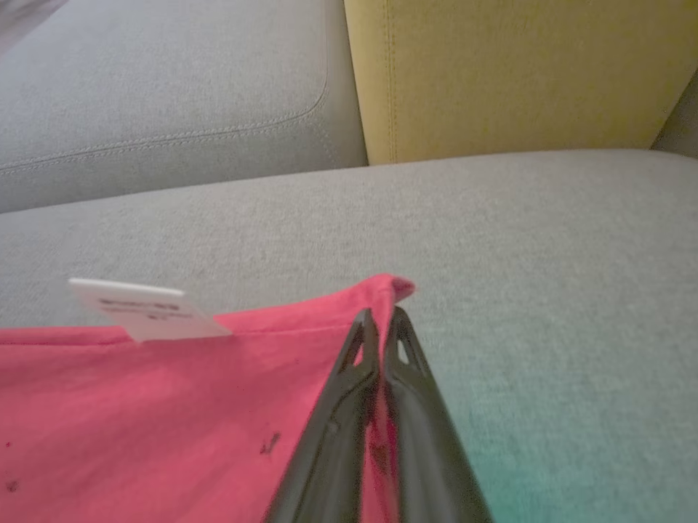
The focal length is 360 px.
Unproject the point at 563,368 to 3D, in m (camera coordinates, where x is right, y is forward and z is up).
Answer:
(0.089, 0.139, -0.044)

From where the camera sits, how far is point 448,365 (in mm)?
145

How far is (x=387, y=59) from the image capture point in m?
0.306

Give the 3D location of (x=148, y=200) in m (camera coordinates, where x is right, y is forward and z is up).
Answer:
(-0.143, 0.270, 0.043)

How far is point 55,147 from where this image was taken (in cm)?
39.6

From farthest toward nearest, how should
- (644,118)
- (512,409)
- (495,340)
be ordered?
(644,118) > (495,340) > (512,409)

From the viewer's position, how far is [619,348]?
142mm

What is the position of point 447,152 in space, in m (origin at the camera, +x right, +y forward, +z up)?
(0.095, 0.347, 0.105)

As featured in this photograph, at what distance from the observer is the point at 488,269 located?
179mm

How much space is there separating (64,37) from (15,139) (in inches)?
8.46

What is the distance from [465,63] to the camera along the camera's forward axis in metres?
0.285

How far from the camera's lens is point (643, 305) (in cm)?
15.6

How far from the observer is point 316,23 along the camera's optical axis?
1.713 ft

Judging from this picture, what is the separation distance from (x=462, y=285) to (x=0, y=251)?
291mm

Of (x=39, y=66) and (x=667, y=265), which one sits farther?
(x=39, y=66)

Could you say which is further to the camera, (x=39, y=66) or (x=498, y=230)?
(x=39, y=66)

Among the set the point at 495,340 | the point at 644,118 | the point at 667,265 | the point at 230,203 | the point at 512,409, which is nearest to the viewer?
the point at 512,409

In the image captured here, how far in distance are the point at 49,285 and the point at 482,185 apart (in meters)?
0.264

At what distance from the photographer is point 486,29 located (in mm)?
266

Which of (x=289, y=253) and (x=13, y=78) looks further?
(x=13, y=78)

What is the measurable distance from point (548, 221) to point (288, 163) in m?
0.280

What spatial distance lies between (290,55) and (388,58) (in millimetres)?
189

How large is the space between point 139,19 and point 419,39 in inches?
17.40
